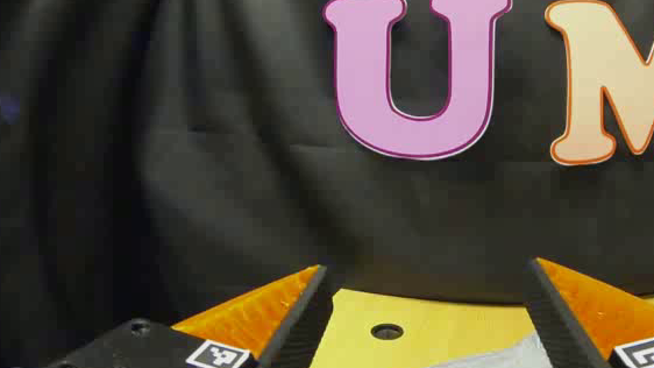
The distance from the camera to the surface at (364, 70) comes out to 594 millimeters.
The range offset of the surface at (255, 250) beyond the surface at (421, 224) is 102 millimeters.
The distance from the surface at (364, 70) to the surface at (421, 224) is 314 millimeters.
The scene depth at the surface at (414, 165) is 605 millimeters.
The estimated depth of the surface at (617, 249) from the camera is 495 millimeters.
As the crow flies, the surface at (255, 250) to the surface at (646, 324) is 702 millimeters.
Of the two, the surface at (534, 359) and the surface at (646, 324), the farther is the surface at (534, 359).
